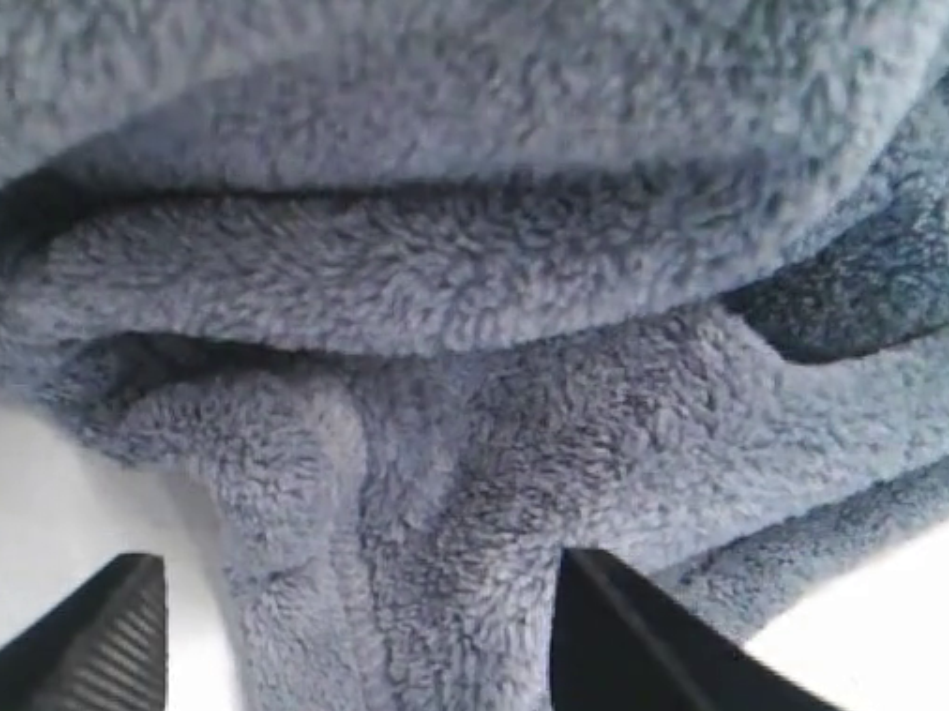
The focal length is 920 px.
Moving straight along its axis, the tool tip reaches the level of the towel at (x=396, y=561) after 0.032 m.
